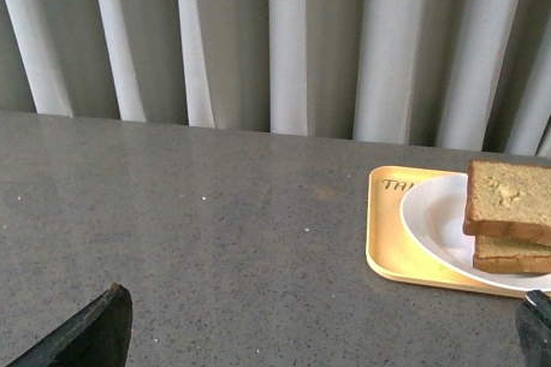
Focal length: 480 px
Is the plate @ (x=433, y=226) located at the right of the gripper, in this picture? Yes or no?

yes

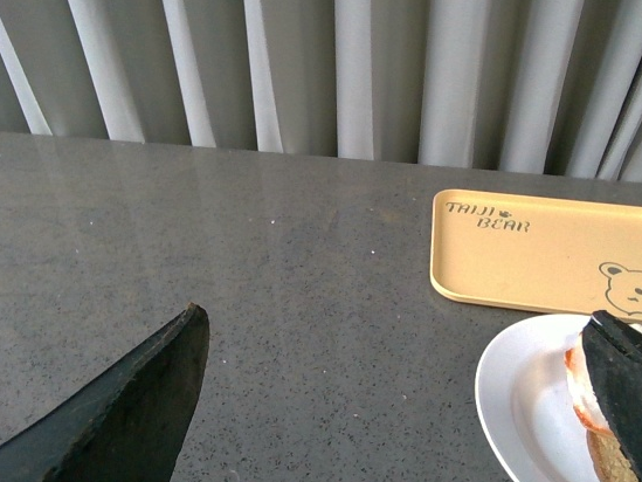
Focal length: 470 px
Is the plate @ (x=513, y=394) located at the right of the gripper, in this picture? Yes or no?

yes

